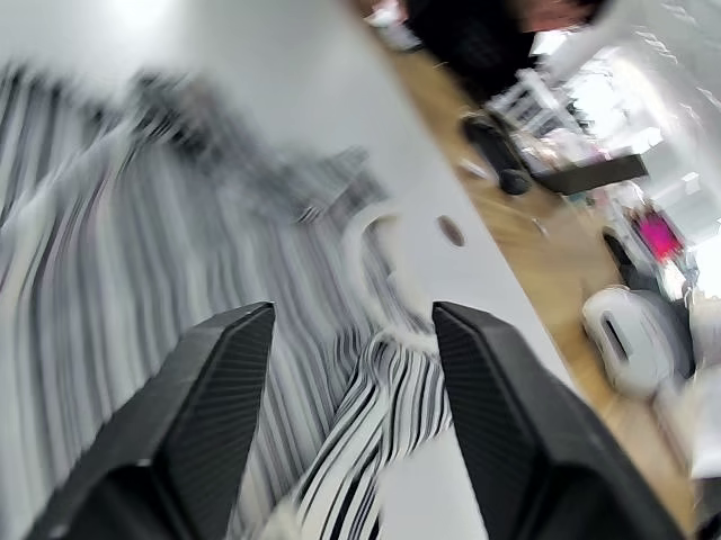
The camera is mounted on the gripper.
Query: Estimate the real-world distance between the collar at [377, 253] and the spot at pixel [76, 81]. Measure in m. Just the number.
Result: 0.237
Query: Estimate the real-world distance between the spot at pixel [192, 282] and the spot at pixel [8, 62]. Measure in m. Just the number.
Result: 0.168
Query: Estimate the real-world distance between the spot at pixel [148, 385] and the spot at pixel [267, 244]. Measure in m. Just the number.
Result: 0.182
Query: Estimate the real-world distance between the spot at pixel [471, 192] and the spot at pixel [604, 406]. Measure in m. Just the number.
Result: 0.376
